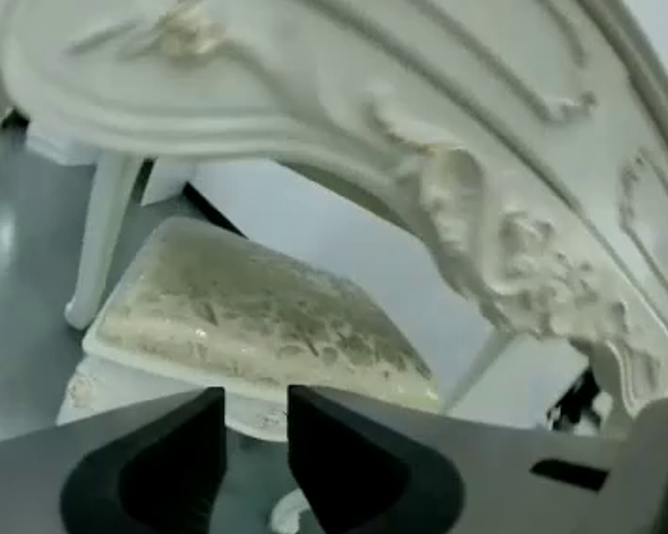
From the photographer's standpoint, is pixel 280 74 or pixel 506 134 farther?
pixel 506 134

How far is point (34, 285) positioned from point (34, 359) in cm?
25.6

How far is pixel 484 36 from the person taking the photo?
10.7 cm

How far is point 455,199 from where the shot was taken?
136 mm

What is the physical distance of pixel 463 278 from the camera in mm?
169

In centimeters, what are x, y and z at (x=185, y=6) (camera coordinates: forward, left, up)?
(7.3, 4.9, 9.9)

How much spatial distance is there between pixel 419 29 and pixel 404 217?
0.284ft

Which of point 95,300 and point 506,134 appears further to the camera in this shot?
point 95,300

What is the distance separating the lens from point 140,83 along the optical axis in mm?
80

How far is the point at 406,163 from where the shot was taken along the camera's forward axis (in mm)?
124

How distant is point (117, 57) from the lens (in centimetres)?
7.3

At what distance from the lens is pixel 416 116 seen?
11.7cm

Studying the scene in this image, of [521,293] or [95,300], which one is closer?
[521,293]

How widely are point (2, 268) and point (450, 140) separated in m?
0.984

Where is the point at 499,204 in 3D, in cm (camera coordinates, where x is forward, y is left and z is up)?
(14.2, -8.5, 3.0)

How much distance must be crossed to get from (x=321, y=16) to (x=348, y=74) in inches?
1.01

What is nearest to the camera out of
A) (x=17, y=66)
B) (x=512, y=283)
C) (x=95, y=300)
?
(x=17, y=66)

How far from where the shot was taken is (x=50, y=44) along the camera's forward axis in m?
0.060

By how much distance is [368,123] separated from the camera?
113 millimetres

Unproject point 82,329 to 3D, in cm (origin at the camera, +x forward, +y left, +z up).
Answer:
(48.8, 56.9, -15.7)

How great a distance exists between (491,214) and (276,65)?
0.402 feet

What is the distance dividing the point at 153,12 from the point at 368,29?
0.085 m

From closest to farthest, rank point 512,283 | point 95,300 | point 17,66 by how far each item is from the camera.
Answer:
1. point 17,66
2. point 512,283
3. point 95,300
